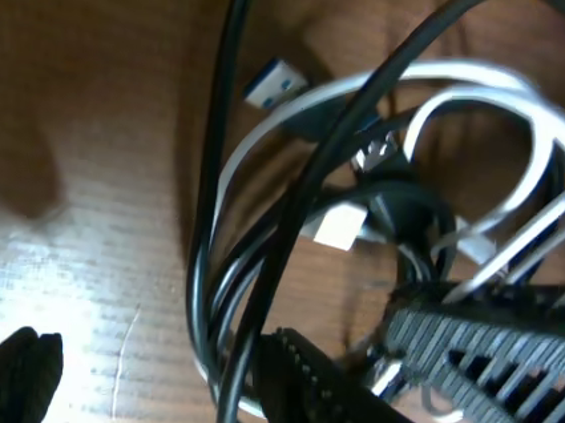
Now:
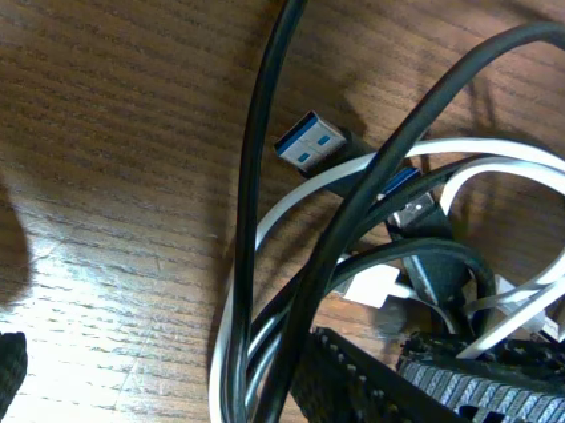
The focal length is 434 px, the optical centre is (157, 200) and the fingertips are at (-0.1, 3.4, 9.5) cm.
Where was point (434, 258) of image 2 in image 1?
[396, 199]
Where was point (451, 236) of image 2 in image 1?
[414, 177]
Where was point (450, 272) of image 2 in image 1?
[412, 213]
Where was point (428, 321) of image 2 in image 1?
[396, 263]
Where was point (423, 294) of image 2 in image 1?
[388, 235]
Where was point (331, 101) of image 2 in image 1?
[292, 41]
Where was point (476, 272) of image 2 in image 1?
[437, 213]
